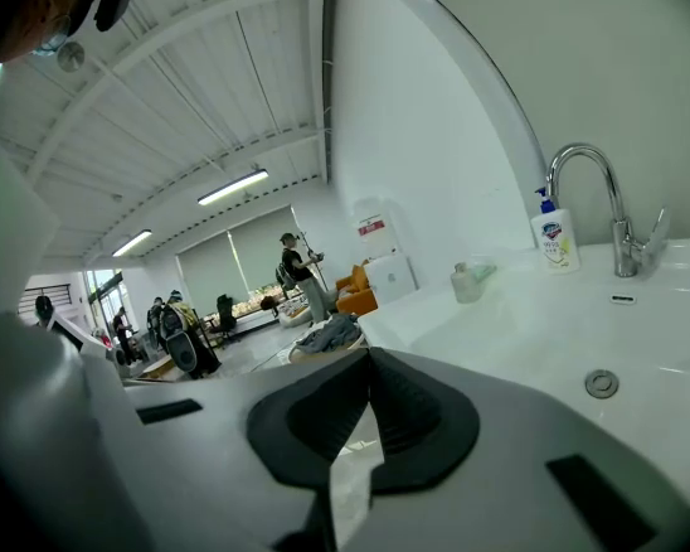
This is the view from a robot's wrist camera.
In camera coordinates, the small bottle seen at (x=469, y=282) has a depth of 16.6 in.
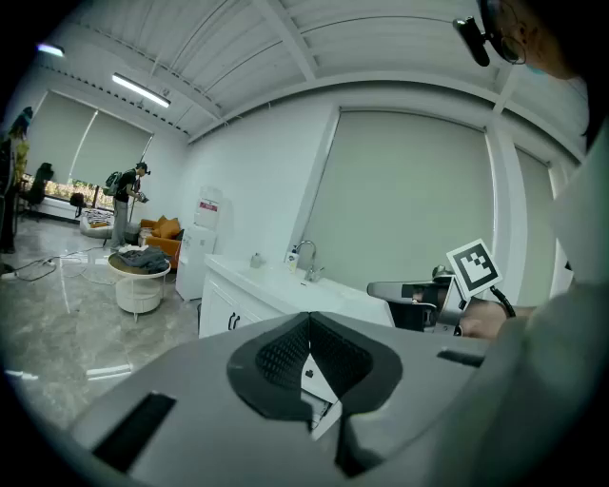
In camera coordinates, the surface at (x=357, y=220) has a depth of 42.9 in.
